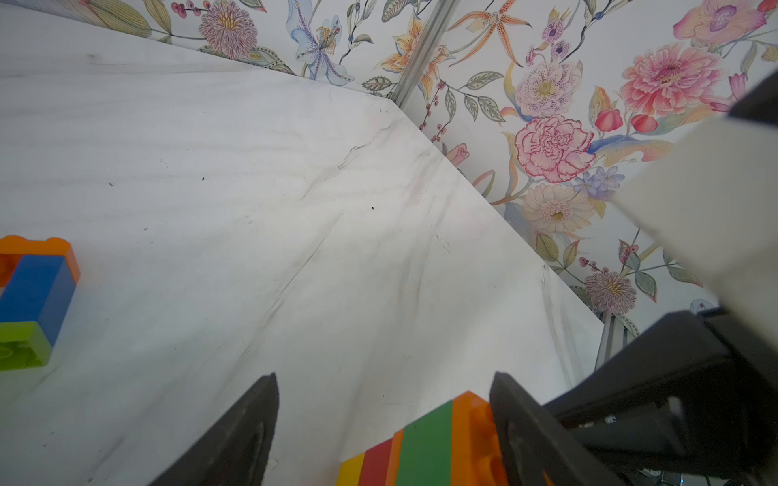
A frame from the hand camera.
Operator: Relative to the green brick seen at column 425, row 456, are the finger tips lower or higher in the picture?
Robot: Higher
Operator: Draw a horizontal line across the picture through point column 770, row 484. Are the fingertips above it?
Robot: Yes
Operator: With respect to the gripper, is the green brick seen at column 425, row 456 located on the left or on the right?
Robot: Right
